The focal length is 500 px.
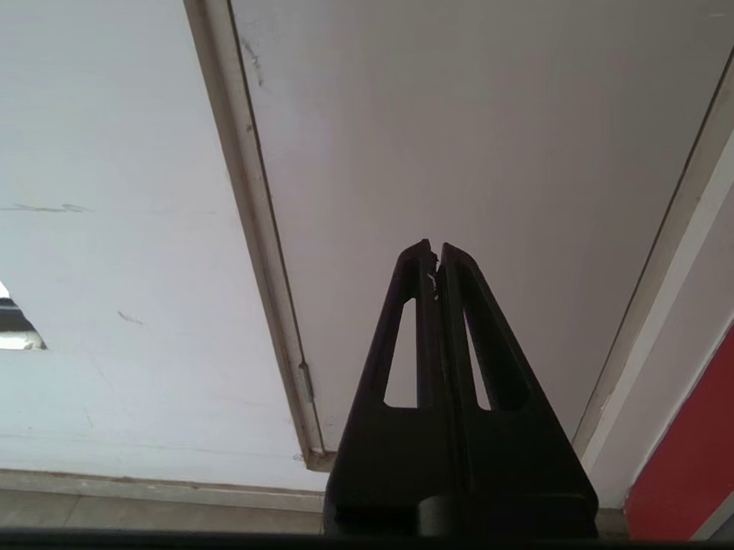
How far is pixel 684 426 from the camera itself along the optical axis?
0.755 metres

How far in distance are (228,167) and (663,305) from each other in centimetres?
60.4

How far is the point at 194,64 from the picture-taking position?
527 mm

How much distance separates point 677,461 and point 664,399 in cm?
10.5

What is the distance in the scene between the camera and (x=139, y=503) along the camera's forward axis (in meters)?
1.197

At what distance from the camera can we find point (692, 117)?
0.522 metres

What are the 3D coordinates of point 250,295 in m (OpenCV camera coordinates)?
(-0.170, 0.029, 0.735)

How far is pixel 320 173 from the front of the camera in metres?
0.624

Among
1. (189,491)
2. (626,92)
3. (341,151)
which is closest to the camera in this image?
(626,92)

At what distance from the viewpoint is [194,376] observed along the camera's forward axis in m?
0.881

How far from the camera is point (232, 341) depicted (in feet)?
2.649

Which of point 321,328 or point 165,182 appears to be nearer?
point 165,182

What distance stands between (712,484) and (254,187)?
2.491 ft

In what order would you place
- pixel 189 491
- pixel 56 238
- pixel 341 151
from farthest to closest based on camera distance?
pixel 189 491 → pixel 56 238 → pixel 341 151

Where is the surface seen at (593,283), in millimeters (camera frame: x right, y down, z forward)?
(318, 12, 682)

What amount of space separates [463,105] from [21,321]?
2.788 feet

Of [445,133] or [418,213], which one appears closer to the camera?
[445,133]

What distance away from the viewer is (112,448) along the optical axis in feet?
3.581

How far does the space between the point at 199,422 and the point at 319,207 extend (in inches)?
22.00

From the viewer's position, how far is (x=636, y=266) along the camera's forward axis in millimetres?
655

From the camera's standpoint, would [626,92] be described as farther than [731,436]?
No

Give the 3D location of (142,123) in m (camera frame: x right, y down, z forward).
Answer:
(-0.255, -0.173, 0.578)

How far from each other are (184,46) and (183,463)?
35.26 inches
